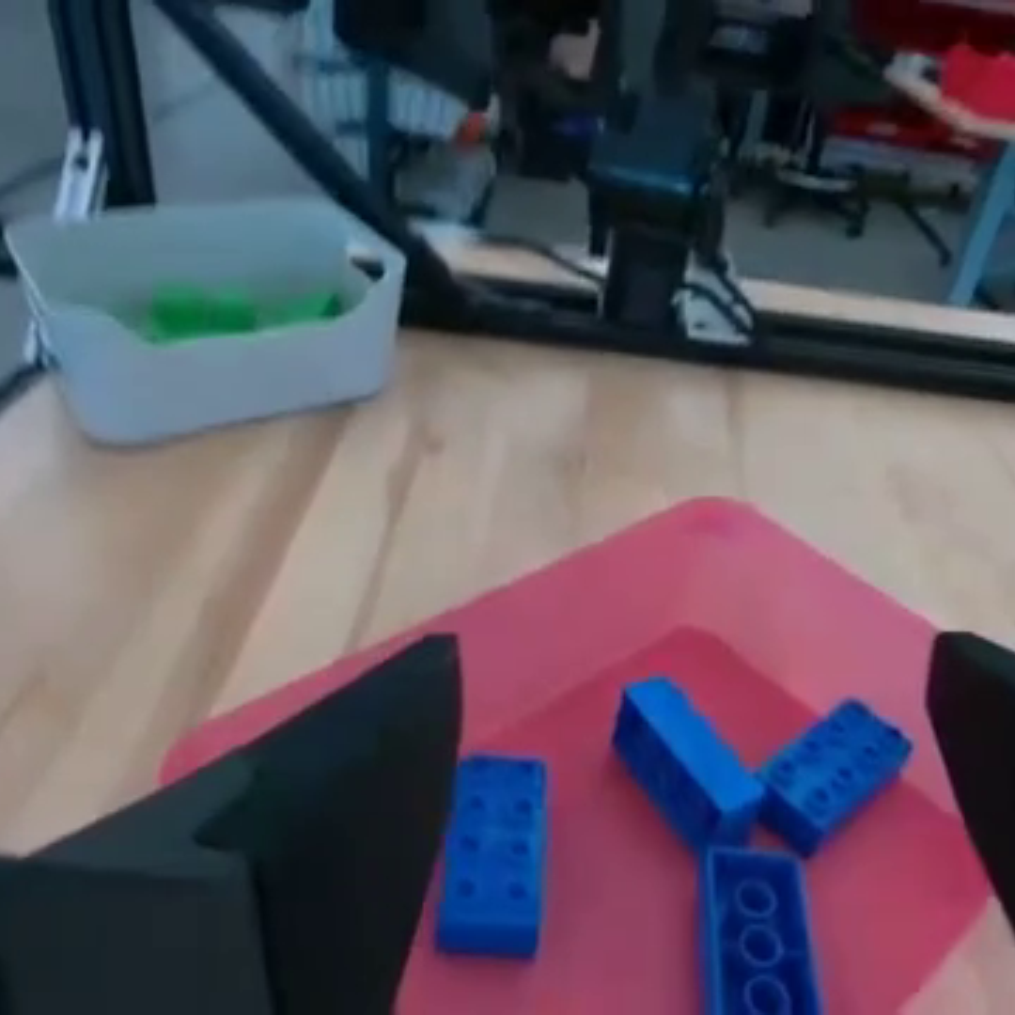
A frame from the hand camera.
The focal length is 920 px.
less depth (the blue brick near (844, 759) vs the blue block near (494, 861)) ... the blue block
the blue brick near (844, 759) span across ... 0.032 m
